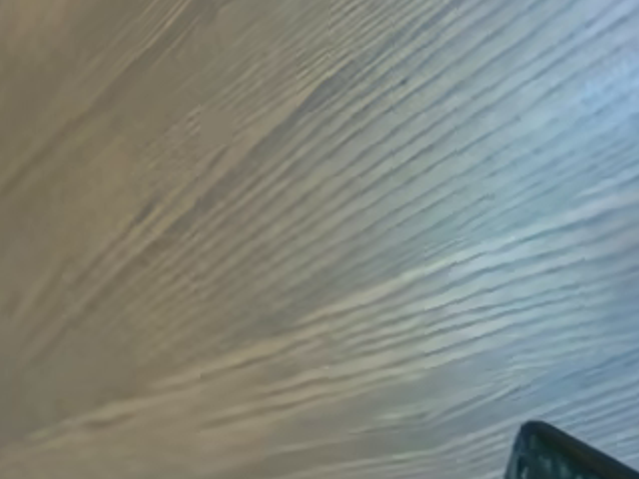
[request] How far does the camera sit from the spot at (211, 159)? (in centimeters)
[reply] 42.7 centimeters.
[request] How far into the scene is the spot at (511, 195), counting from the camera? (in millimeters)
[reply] 346 millimeters.
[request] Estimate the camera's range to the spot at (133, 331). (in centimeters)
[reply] 47.4 centimeters.
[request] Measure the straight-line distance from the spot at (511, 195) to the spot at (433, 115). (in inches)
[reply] 2.3 inches.
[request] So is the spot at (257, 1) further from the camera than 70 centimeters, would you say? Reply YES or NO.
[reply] NO.
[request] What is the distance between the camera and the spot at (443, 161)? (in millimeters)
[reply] 359 millimeters.
